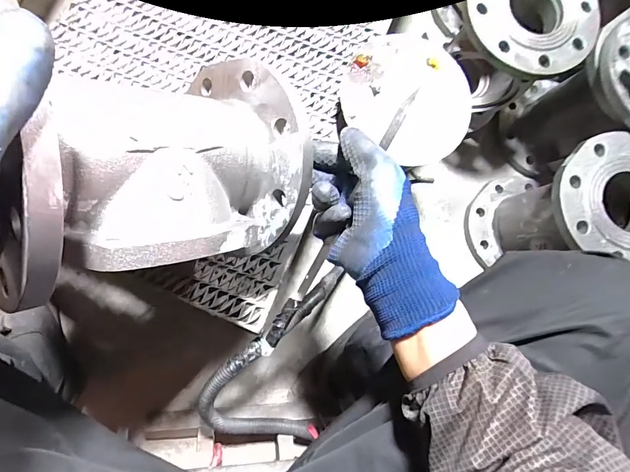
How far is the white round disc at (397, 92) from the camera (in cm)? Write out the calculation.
Opposite edges: (338, 100), (471, 100)
True span: about 16.4 cm
Apparent span = 471 - 338 = 133 px
Focal length: about 380 px
Distance from the camera = focal length * true span / apparent span = 380 * 16.4 / 133 = 46.9 cm
